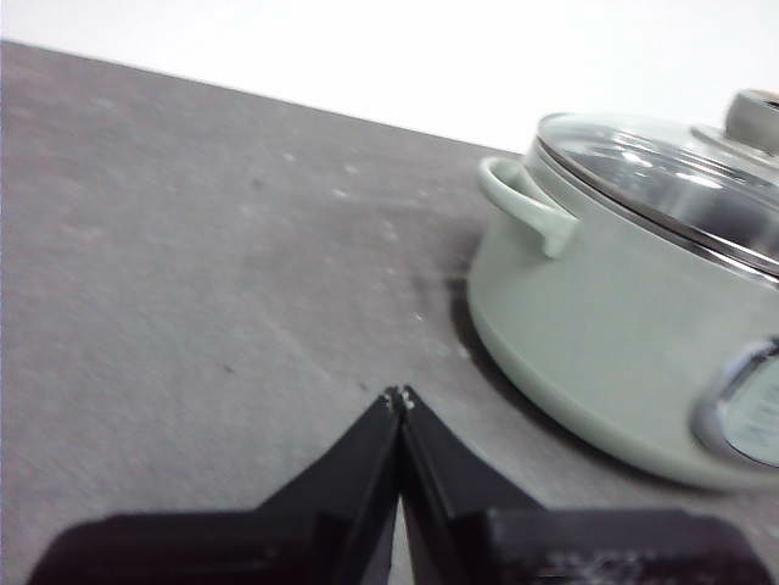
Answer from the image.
Query: What's the approach distance from the fingertips to the pot located at x=621, y=306? A rough figure will do.
Result: around 14 cm
Query: Lateral offset, tool tip to the pot located at x=621, y=306? A rough figure will do.
Result: right 11 cm
